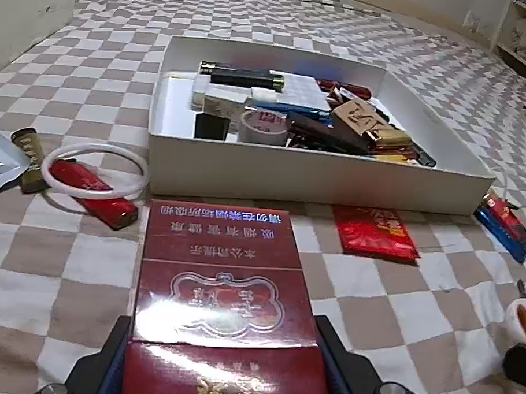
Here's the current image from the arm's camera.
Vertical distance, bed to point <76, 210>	0in
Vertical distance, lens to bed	6in
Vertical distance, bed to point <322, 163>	2in
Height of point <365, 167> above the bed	2in
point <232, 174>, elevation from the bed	1in
